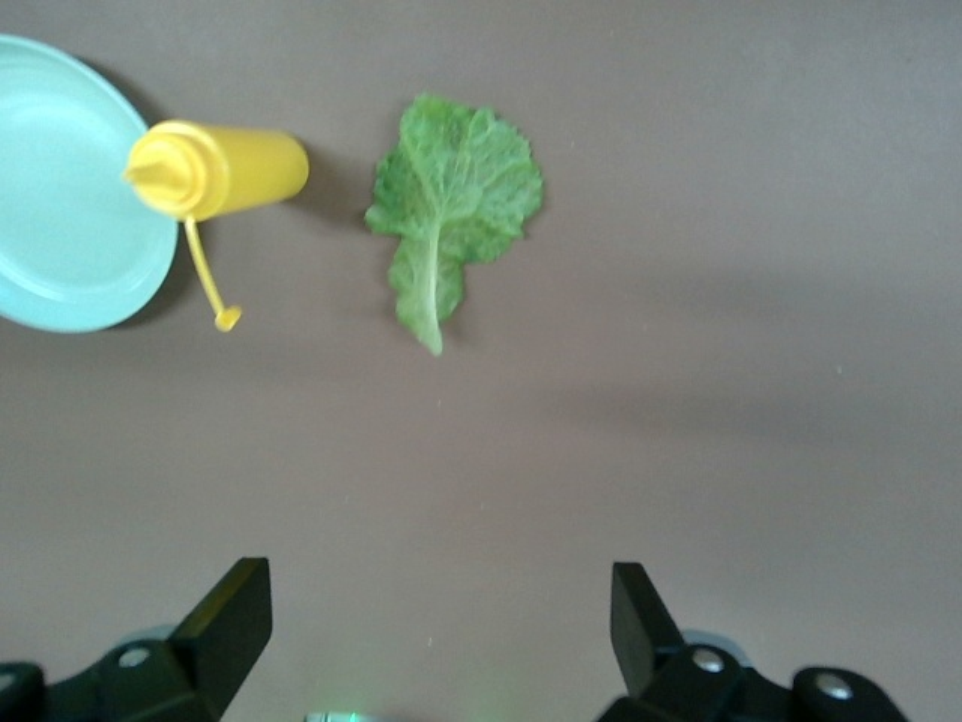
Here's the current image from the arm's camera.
After rotating the picture half a turn, is the leaf on the left or right of the yellow squeeze bottle at pixel x=196, y=172? -> left
Split the photo with one vertical cut so the leaf and the yellow squeeze bottle at pixel x=196, y=172 land in different parts: is the yellow squeeze bottle at pixel x=196, y=172 in the right or left part? -> left
Should the camera swing right or left to carry the mint-green plate at pixel x=84, y=251 away from the centre of the view? -> right
Would cropping away the right half of the photo leave the mint-green plate at pixel x=84, y=251 in it? -> yes
